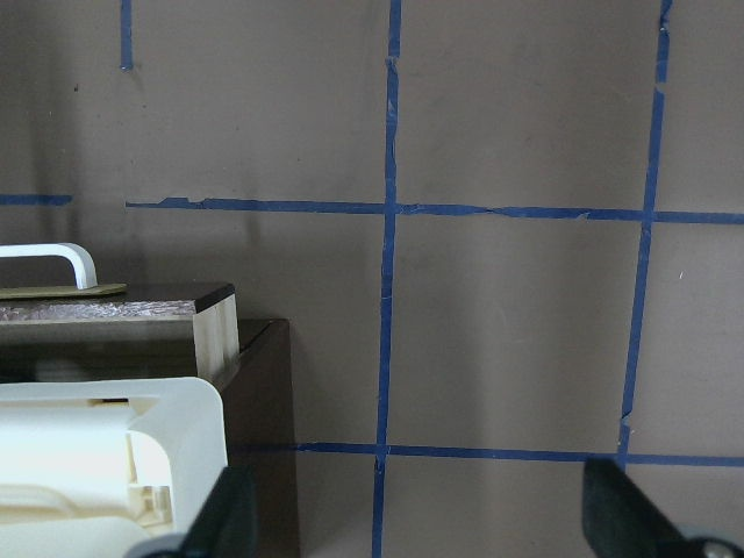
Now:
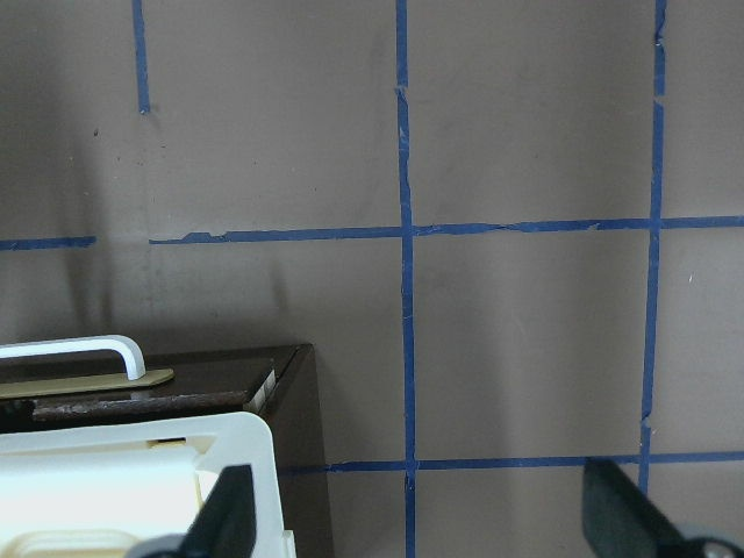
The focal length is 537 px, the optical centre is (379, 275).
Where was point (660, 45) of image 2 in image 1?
[665, 30]
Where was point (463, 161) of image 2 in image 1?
[452, 139]
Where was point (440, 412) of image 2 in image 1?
[414, 397]
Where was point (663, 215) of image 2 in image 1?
[656, 208]
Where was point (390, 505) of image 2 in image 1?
[358, 489]
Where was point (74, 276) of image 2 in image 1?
[48, 235]
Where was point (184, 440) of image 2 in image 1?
[126, 401]
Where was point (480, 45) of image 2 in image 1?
[477, 19]
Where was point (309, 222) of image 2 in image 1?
[291, 194]
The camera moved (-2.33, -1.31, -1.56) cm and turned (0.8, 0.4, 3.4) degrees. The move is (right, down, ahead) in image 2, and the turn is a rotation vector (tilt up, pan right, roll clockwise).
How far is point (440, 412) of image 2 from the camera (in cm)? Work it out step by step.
In image 1: (414, 397)
Lens distortion: small
With the camera's turn undone = (414, 397) rotated by (-0.8, -0.4, -3.4) degrees = (418, 403)
Disparity in x = 418 - 440 = -22 px
Pixels from centre = 418 - 379 = 39 px
Depth = (focal length * move right - pixels from centre * move ahead) / disparity = (537 * (-2.33) - 39 * (-1.56)) / (-22) = (-1251.21 - (-60.84)) / (-22) = -1190.37 / (-22) = 54.1 cm
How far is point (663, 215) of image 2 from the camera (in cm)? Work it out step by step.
In image 1: (656, 208)
Lens distortion: small
With the camera's turn undone = (656, 208) rotated by (-0.8, -0.4, -3.4) degrees = (647, 200)
Disparity in x = 647 - 663 = -16 px
Pixels from centre = 647 - 379 = 268 px
Depth = (focal length * move right - pixels from centre * move ahead) / disparity = (537 * (-2.33) - 268 * (-1.56)) / (-16) = (-1251.21 - (-418.08)) / (-16) = -833.13 / (-16) = 52.1 cm
